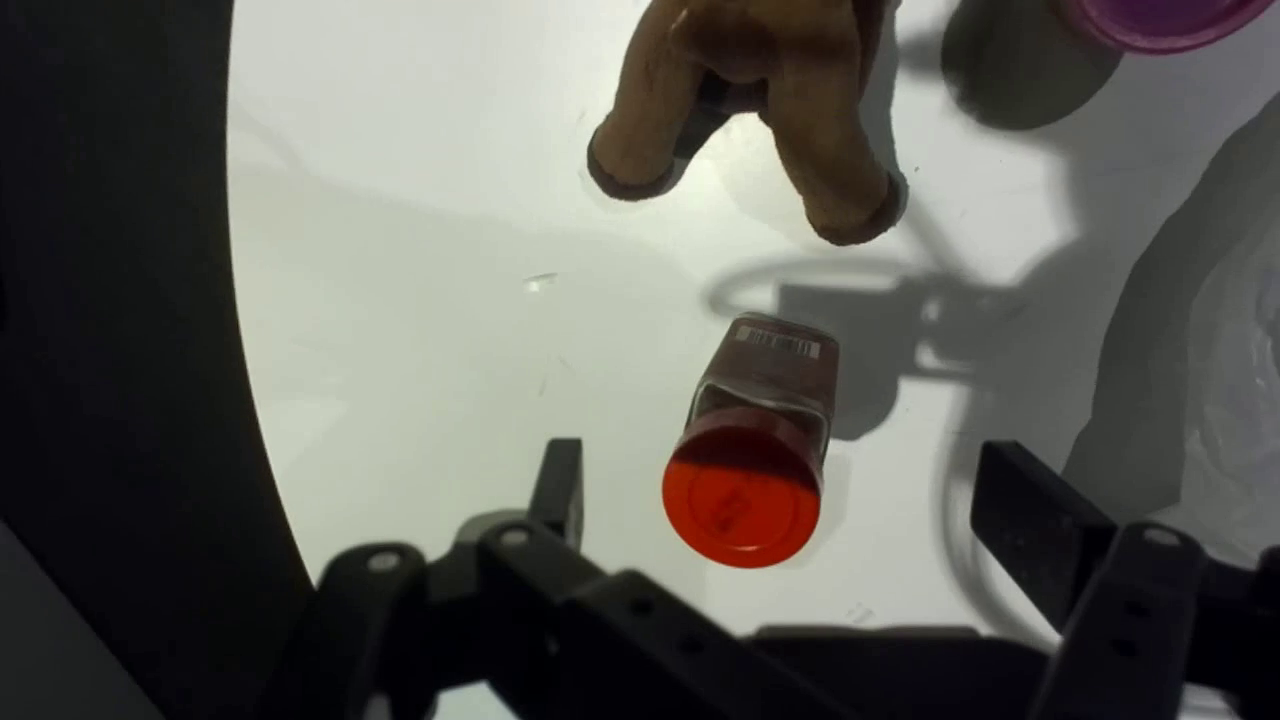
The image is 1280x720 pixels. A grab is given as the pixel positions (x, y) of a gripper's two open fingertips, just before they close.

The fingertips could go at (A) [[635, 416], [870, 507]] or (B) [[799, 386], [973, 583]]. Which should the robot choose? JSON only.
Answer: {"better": "A", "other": "finger_hits_object"}

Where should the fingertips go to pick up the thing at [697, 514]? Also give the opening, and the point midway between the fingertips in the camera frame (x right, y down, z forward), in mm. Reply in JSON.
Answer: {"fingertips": [[653, 418], [860, 486]], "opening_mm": 65, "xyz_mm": [34, 27, 224]}

